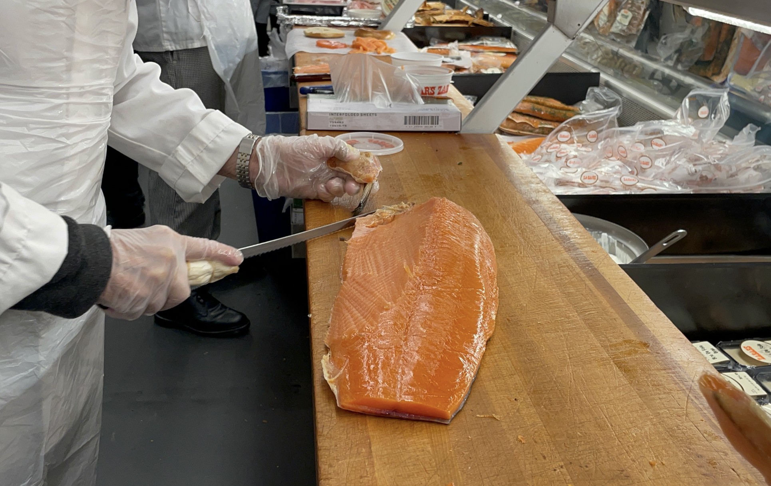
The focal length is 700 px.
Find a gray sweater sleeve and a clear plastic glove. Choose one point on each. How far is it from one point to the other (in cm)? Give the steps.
Gray sweater sleeve: pixel (76, 274), depth ≈ 73.8 cm
Clear plastic glove: pixel (155, 269), depth ≈ 80.2 cm
Difference across the image ≈ 6.3 cm
Depth difference = 80.2 − 73.8 = 6.4 cm
Straight-line distance = √(difference across the image² + depth difference²) = √(6.3² + 6.4²) = 9.0 cm
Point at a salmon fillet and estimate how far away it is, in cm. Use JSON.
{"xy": [412, 312], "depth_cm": 88.7}
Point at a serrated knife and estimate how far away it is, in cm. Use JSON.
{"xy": [294, 239], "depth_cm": 100.4}
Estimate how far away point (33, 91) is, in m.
0.81
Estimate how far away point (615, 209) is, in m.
1.34
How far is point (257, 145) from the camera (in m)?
1.14
